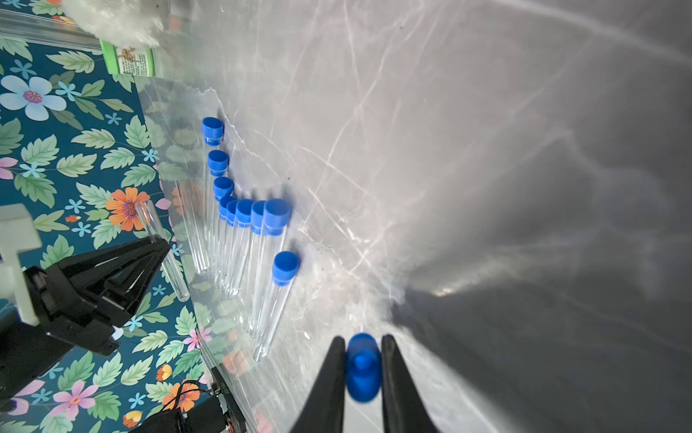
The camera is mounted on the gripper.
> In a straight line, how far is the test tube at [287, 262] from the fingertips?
Approx. 7.5cm
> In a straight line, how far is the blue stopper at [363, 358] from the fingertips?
Approx. 1.3cm
